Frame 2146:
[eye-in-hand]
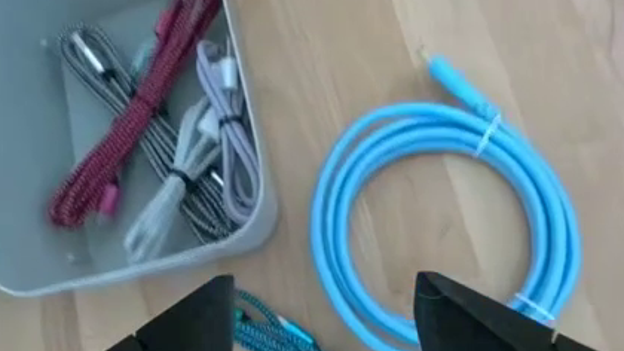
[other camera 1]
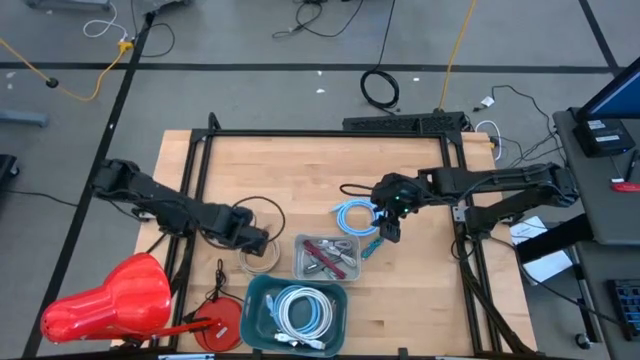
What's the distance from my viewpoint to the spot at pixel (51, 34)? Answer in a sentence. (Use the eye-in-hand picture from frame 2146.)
The spot at pixel (51, 34) is at a depth of 0.312 m.
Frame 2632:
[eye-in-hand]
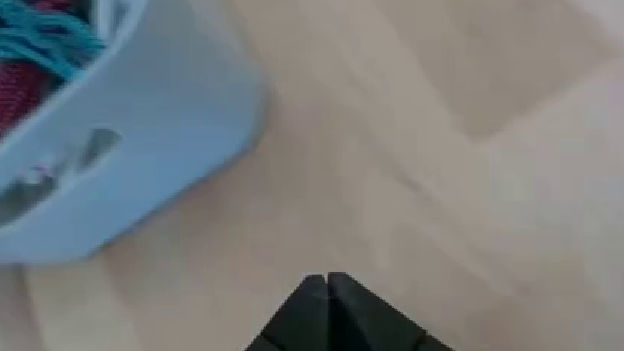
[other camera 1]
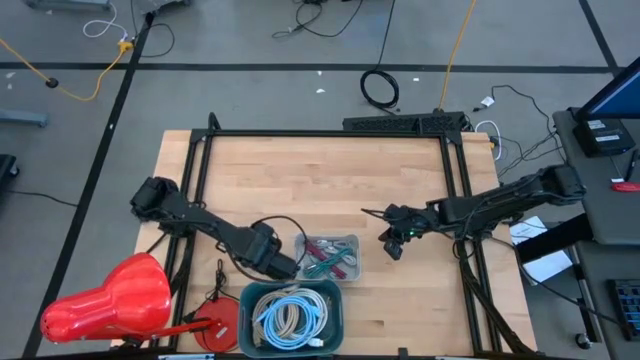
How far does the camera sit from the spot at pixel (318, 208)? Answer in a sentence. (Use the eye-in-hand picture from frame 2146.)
The spot at pixel (318, 208) is at a depth of 0.258 m.
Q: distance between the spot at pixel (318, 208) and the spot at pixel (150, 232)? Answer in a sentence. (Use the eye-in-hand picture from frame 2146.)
Measured point to point, the spot at pixel (318, 208) and the spot at pixel (150, 232) are 0.090 m apart.
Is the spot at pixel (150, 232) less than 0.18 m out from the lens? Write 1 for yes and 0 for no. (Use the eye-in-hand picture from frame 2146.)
0
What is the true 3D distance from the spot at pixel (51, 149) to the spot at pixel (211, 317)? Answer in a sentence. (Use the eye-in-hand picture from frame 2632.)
As the crow flies, the spot at pixel (51, 149) to the spot at pixel (211, 317) is 0.084 m.
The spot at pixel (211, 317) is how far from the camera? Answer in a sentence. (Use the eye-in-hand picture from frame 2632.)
The distance between the camera and the spot at pixel (211, 317) comes out to 0.173 m.
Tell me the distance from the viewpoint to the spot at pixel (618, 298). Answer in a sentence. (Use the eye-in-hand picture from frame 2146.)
In camera coordinates, the spot at pixel (618, 298) has a depth of 0.248 m.
